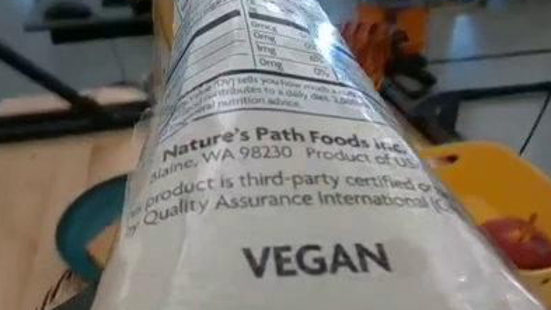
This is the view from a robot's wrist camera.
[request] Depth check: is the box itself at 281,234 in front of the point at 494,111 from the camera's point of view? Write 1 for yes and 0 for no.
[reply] 1
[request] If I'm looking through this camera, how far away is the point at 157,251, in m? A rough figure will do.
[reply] Roughly 0.06m.
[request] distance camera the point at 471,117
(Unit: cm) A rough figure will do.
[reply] Roughly 261cm.
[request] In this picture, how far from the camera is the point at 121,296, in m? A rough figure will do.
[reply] Roughly 0.06m.
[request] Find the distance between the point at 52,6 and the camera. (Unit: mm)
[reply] Roughly 1098mm.
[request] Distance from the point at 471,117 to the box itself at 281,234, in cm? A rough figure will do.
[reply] Roughly 277cm.
